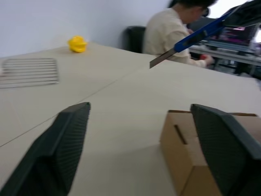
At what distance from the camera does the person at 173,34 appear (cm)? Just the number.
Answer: 81.2
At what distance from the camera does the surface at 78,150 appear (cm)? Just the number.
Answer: 7.6
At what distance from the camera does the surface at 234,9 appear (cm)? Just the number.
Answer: 22.4
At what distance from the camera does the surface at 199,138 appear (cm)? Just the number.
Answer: 9.0
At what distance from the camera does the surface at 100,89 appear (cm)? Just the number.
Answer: 38.9
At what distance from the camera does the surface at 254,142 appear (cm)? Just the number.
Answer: 5.9
